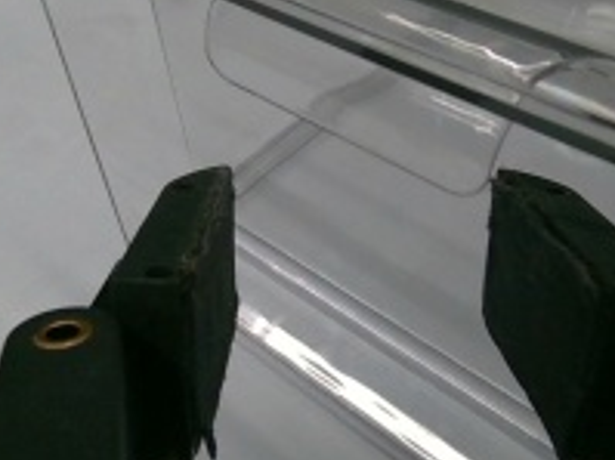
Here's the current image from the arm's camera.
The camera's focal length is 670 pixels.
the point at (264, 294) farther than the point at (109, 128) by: 1.2 inches
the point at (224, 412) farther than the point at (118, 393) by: 4.6 inches
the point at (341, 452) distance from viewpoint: 6.7 inches
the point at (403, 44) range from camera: 3.6 inches
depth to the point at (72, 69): 6.3 inches
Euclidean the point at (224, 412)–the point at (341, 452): 1.3 inches
